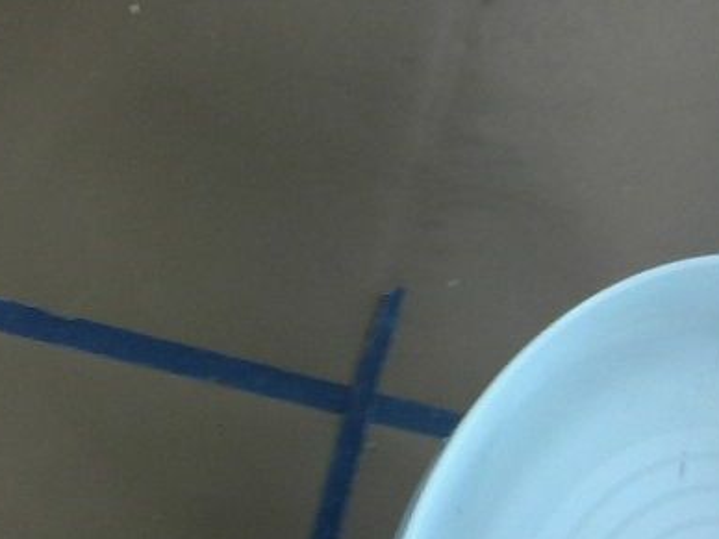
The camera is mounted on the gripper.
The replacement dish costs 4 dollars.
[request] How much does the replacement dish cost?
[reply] The replacement dish costs 4 dollars.
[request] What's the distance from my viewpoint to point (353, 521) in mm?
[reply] 279 millimeters
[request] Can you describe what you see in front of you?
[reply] I see a plain brownish-grey surface with strips of dark blue tape that cross each other. Part of a pale, round dish with faint rings on it is visible in the lower right corner.
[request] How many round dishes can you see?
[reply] Just one.
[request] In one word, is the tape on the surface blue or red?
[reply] Blue
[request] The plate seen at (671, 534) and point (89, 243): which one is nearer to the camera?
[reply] the plate seen at (671, 534)
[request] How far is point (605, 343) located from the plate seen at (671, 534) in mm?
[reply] 48 millimeters
